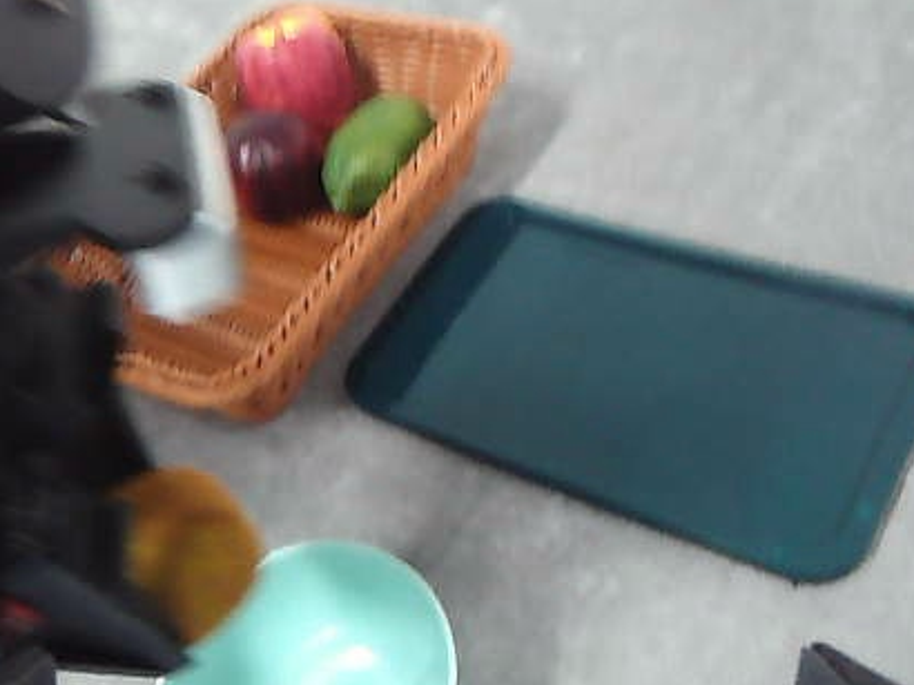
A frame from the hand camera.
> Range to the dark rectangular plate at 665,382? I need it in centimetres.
Roughly 48.4 centimetres from the viewpoint.
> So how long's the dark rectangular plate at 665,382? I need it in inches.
It measures roughly 10.6 inches.
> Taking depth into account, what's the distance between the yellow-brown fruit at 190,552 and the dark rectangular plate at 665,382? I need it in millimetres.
I get 268 millimetres.
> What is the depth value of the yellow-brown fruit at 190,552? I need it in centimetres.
It's about 30.2 centimetres away.
